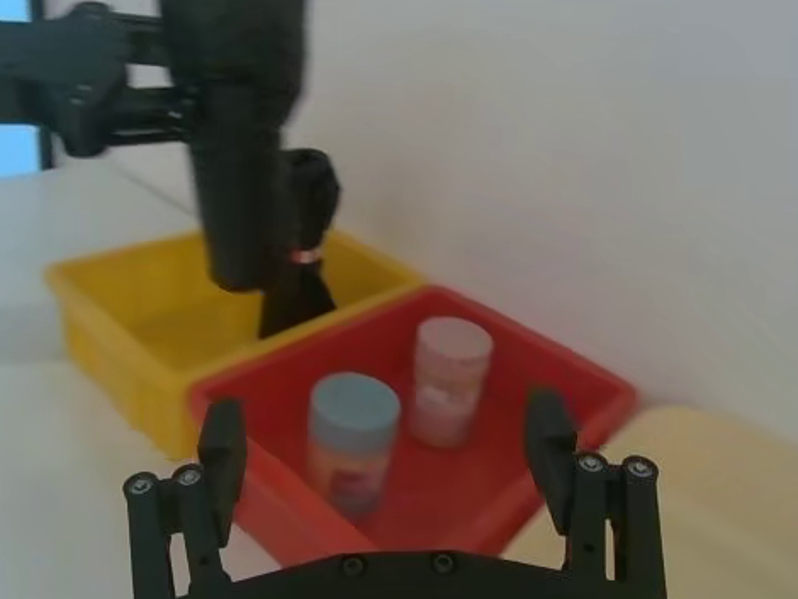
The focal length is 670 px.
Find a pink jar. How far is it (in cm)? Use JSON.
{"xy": [454, 348], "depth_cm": 43.2}
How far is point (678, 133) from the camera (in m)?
0.393
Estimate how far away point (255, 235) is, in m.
0.340
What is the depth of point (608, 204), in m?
0.434
